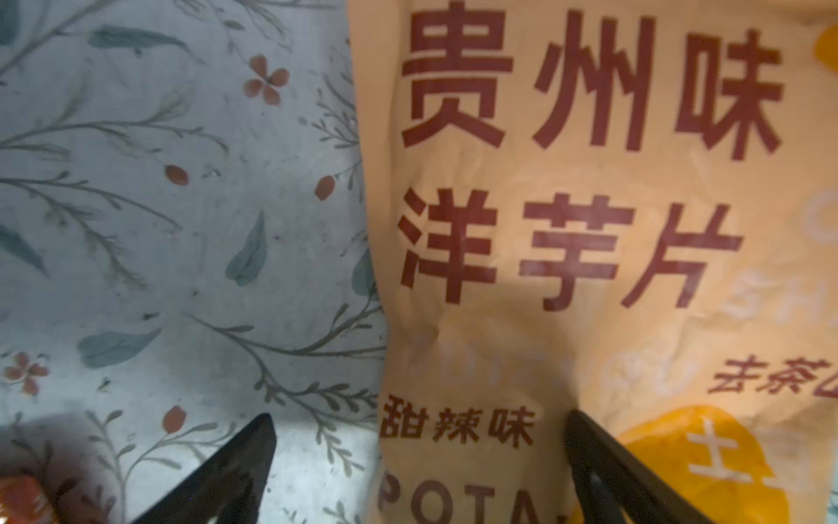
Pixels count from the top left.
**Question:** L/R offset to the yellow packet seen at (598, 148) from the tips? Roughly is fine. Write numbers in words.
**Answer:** right by four centimetres

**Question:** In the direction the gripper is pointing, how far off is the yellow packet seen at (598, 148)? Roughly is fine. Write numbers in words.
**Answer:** one centimetre

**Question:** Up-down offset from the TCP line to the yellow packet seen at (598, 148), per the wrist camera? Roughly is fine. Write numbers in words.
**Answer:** up by eight centimetres

